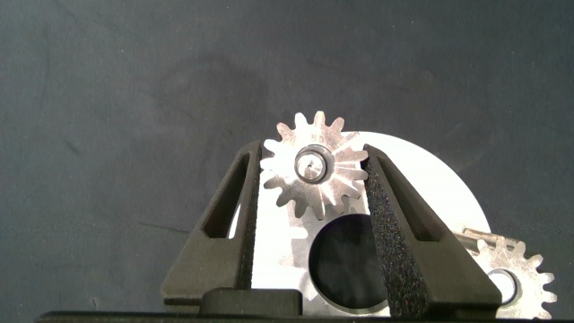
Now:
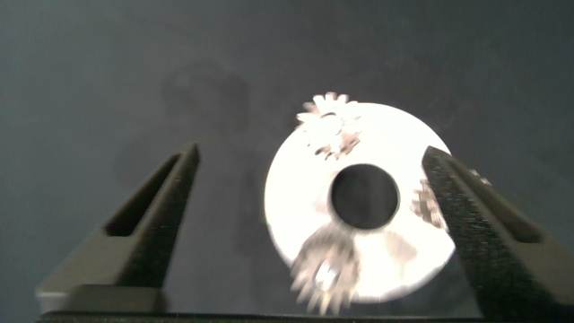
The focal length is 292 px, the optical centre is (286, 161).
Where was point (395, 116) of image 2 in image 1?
[402, 149]
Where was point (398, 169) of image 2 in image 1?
hidden
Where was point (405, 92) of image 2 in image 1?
[416, 117]
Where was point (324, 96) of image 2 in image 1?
[310, 118]
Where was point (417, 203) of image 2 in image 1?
hidden
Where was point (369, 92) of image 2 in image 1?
[369, 117]
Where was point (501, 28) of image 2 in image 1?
[546, 34]
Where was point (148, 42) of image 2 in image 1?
[85, 46]
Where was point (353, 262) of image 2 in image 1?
out of view
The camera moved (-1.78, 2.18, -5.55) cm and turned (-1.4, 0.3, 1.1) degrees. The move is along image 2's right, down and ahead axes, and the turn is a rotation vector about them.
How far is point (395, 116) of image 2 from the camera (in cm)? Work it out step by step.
Same point in image 1: (402, 149)
Lens distortion: small
With the camera's turn undone = (402, 149) rotated by (1.4, -0.3, -1.1) degrees = (400, 140)
Disparity in y = 140 - 116 = 24 px
Pixels from centre = 140 - 161 = -21 px
Depth = (focal length · move down - pixels from centre · move ahead) / disparity = (292 · 2.18 - (-21) · (-5.55)) / 24 = (636.56 - 116.55) / 24 = 520.01 / 24 = 21.7 cm
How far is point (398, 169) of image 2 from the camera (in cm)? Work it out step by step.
Same point in image 1: hidden, so can't triangulate
Depth ≈ 21.0 cm
